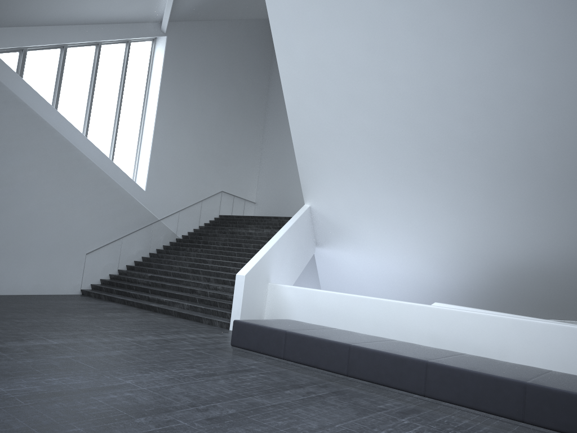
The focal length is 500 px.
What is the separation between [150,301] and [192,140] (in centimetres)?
857

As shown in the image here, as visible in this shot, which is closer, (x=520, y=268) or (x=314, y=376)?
(x=314, y=376)

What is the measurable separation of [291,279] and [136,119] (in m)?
8.41

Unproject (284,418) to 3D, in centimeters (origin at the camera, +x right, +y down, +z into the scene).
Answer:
(-4, 207, 513)

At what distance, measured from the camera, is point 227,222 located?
21.3 meters

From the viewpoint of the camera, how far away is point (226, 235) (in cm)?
1912

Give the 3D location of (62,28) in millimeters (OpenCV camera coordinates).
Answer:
(-6493, -5393, 14341)

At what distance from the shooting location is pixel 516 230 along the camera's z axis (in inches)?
456

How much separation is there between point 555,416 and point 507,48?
6219 mm

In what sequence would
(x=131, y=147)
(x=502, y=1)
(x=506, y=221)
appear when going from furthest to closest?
1. (x=131, y=147)
2. (x=506, y=221)
3. (x=502, y=1)

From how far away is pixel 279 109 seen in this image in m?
25.9

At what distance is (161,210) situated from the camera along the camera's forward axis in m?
18.9

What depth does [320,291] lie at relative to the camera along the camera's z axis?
1204cm

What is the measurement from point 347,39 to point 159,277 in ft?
29.6

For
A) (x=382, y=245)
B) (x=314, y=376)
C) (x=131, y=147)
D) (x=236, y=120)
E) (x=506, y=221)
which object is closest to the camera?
(x=314, y=376)

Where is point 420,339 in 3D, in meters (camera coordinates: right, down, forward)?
(2.71, 2.53, 10.28)

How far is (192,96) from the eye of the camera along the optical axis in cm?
2035

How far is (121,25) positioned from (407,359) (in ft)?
48.2

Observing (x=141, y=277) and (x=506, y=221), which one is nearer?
(x=506, y=221)

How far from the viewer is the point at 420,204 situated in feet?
43.2

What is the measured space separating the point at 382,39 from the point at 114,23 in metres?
9.85

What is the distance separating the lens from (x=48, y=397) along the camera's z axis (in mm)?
4958

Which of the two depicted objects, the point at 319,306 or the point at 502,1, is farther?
the point at 319,306
